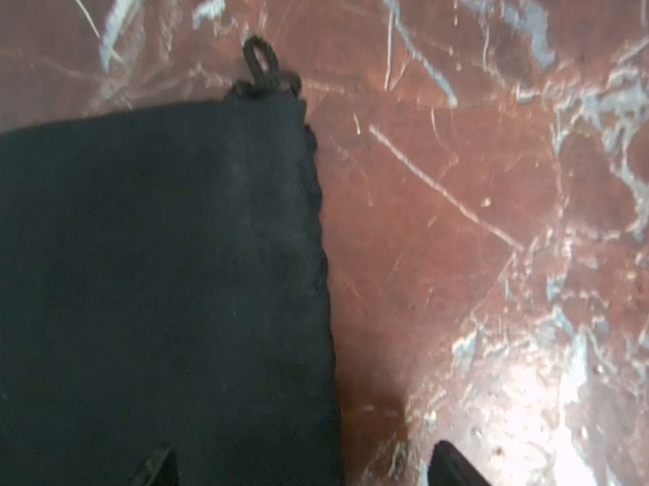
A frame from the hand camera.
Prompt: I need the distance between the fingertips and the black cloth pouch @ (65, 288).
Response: About 0.097 m

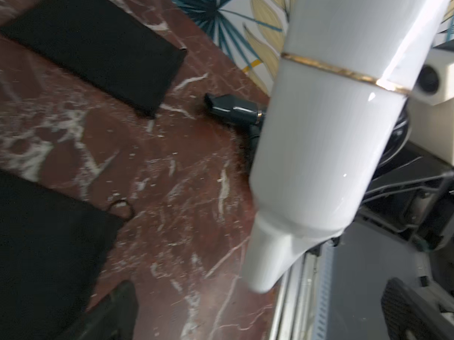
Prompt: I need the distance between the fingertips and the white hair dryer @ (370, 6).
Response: About 0.105 m

